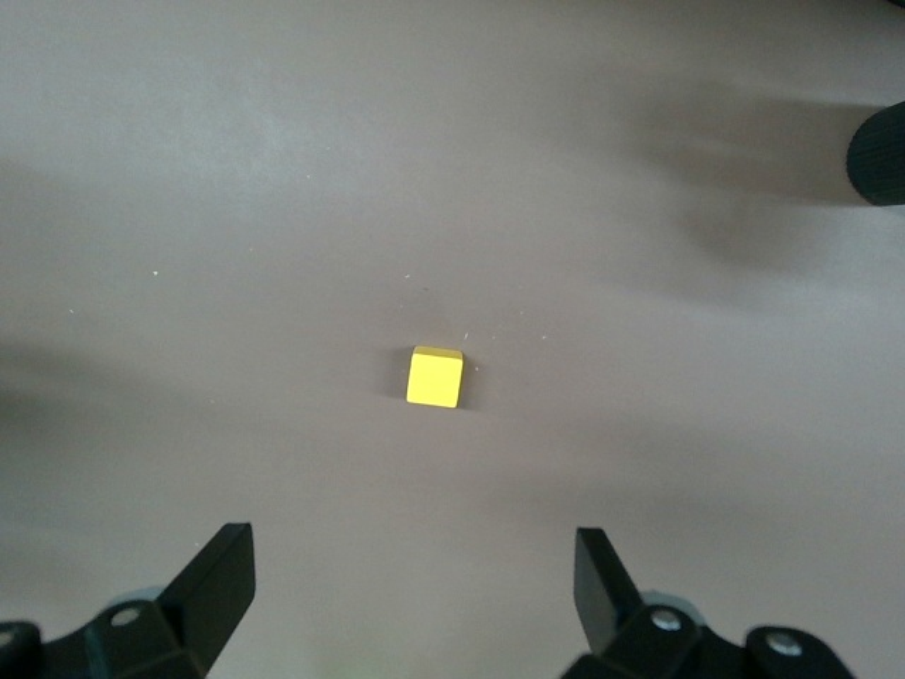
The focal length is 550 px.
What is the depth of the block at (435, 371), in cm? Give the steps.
Real size ≈ 5.8 cm
Endpoints: (431, 405), (439, 348)
Size in the image = √((439 − 431)² + (405 − 348)²) = 58 px
Distance from the camera = focal length × real size / size in the image = 550 × 5.8 / 58 = 55.0 cm
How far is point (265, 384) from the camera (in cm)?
58.8
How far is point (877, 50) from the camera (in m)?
0.522
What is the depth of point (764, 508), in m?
0.602
